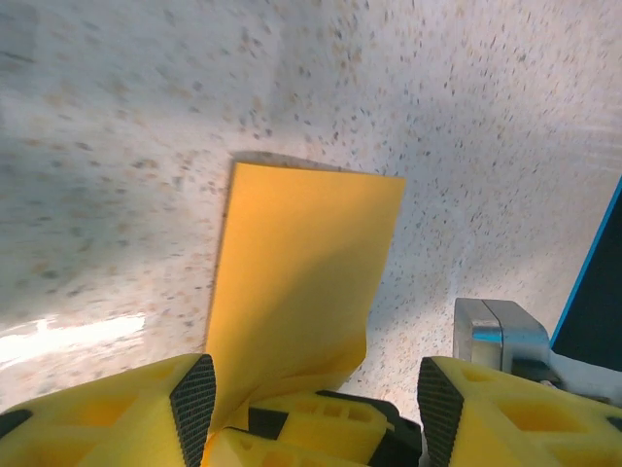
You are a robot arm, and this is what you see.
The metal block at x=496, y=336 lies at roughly 117 millimeters from the camera.
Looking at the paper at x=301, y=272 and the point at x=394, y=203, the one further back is the point at x=394, y=203.
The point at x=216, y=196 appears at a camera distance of 119 millimeters.
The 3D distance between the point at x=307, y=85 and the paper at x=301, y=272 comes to 72 millimeters.
